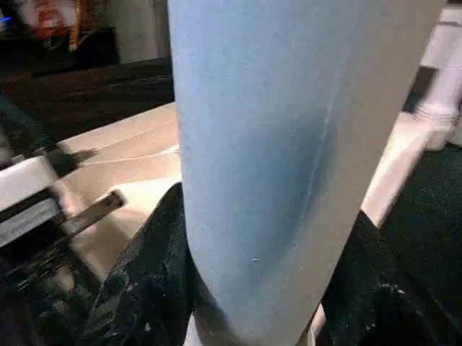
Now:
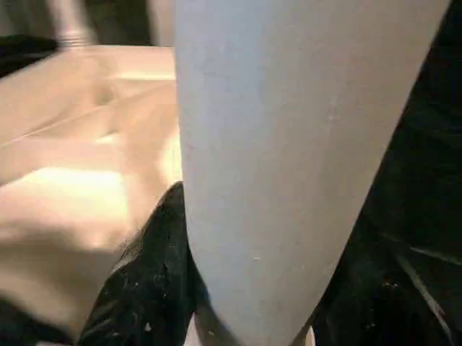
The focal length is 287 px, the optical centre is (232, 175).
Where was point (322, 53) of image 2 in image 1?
out of view
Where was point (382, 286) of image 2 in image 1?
on the gripper
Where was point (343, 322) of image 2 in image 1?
on the gripper
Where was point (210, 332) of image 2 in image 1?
on the gripper
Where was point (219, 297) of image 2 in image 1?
moved
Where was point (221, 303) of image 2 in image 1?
moved
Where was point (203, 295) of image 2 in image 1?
on the gripper
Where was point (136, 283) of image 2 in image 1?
on the gripper
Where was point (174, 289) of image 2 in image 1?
on the gripper
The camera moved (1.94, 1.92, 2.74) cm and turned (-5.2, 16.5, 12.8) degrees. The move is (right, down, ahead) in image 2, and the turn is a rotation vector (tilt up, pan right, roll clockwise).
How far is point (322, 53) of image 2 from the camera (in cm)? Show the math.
Same point in image 1: out of view, so can't triangulate
Depth by eye ≈ 4.2 cm
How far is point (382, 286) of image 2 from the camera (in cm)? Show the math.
Same point in image 1: it moves with the camera, so can't triangulate
Depth by eye ≈ 6.2 cm
